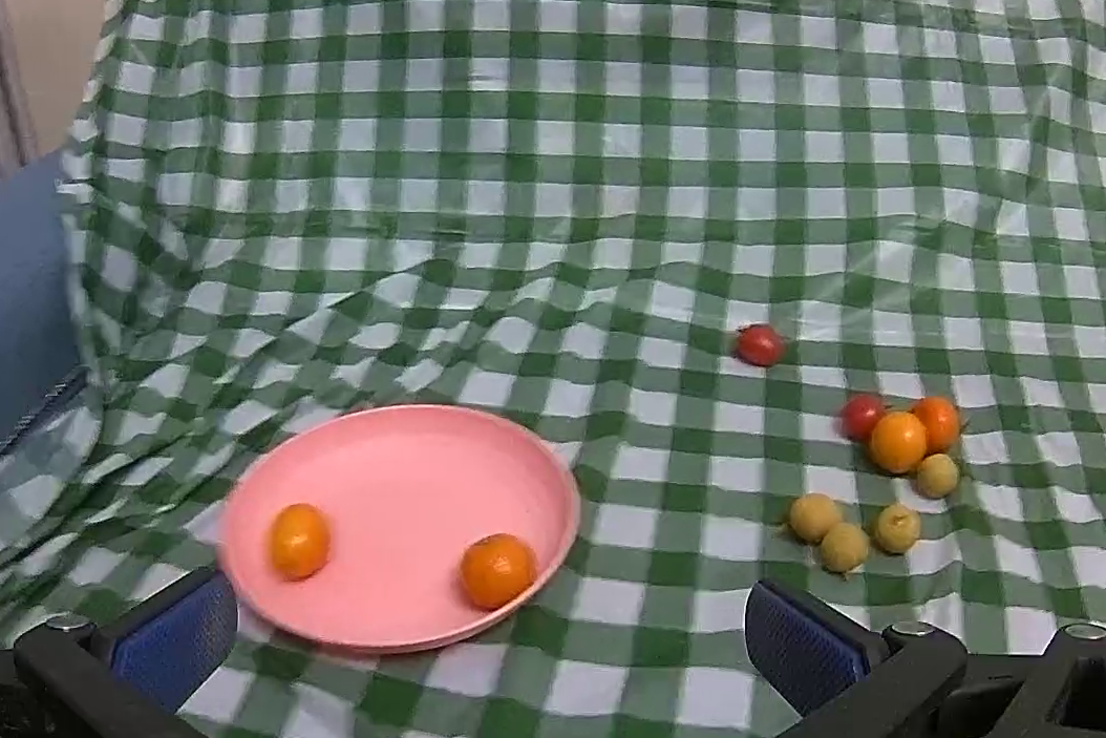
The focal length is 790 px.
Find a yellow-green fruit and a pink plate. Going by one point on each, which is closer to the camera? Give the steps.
Yellow-green fruit: at (812, 512), depth ≈ 41.0 cm
Pink plate: at (409, 484), depth ≈ 47.6 cm
Depths: 41.0 < 47.6
Answer: yellow-green fruit
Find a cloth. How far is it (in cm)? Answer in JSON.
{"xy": [497, 113], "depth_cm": 69.2}
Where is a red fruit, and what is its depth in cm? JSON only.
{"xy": [760, 346], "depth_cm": 55.3}
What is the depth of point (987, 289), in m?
0.551
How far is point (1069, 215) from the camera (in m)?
0.541
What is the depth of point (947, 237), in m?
0.565
